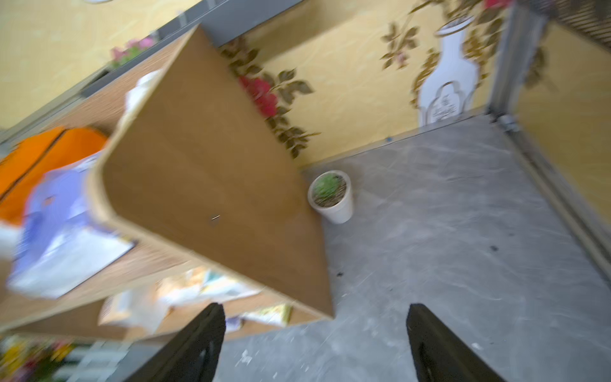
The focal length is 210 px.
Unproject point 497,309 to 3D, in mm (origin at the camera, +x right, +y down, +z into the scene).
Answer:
(283, 168, 327)

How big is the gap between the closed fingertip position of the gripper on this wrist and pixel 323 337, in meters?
0.36

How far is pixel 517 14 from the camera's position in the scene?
0.41 metres

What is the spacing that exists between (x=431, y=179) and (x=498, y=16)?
0.31m

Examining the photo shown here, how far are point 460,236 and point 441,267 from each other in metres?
0.07

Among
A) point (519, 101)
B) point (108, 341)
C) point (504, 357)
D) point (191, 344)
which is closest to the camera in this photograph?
point (191, 344)

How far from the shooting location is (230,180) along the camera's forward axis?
0.23 meters

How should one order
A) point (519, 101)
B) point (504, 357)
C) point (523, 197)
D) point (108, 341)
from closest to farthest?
point (504, 357)
point (108, 341)
point (523, 197)
point (519, 101)

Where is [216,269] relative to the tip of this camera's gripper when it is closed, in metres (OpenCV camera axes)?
(-0.084, 0.012, 0.090)

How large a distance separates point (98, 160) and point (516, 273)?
1.701ft

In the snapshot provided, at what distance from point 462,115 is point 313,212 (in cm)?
44.1

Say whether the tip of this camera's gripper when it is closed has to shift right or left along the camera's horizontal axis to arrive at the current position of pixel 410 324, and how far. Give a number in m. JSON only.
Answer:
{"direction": "right", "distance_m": 0.041}

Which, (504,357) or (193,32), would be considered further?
(504,357)

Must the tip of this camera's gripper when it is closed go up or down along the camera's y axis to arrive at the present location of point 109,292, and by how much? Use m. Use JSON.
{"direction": "down", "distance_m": 0.036}

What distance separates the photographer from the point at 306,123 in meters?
0.56

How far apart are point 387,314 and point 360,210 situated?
20.5cm

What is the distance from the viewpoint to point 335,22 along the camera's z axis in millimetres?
412

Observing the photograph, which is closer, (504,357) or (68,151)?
(68,151)

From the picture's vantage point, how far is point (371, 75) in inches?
19.06

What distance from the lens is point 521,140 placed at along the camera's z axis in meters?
0.47

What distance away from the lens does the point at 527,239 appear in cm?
35.9

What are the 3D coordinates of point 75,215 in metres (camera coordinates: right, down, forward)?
(-0.210, 0.019, 0.190)

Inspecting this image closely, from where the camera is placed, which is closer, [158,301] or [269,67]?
[158,301]

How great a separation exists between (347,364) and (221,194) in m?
0.34

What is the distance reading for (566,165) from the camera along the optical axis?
15.49 inches

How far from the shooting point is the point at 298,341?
0.41 meters

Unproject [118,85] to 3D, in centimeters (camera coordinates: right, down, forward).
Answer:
(-27.3, -14.0, 30.2)
